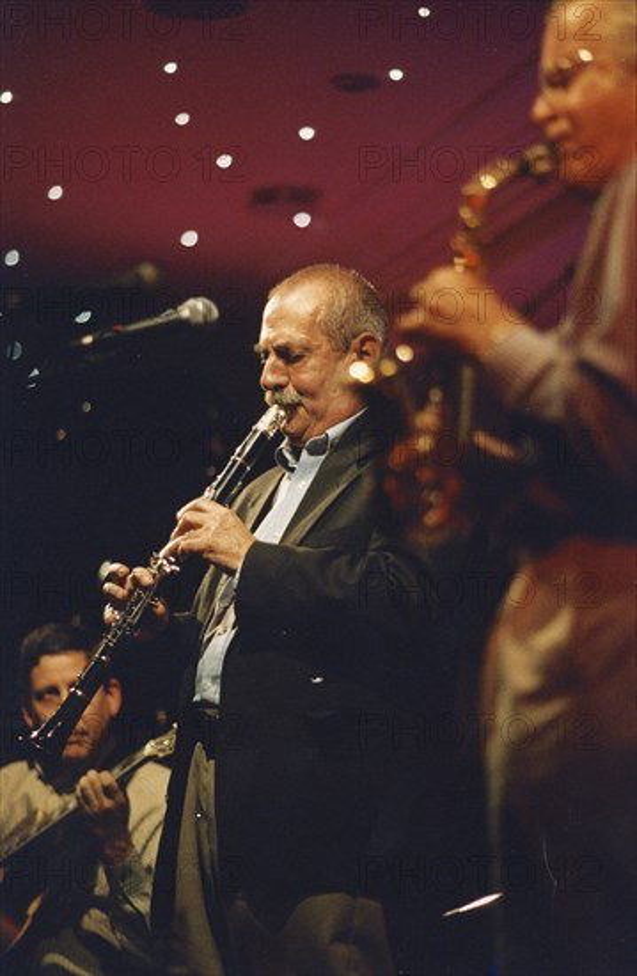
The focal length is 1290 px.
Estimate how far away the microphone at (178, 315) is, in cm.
255.3
